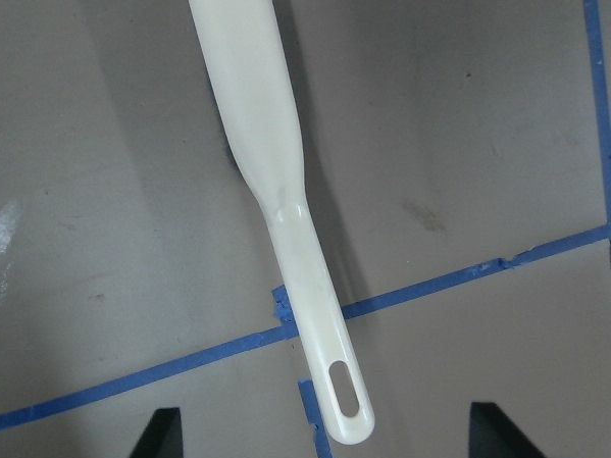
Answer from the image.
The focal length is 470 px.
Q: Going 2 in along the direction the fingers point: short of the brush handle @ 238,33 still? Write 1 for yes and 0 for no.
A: 1
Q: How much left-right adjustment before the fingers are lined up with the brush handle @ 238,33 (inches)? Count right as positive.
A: -1.4
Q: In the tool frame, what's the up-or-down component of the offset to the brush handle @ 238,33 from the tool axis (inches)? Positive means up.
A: +5.9
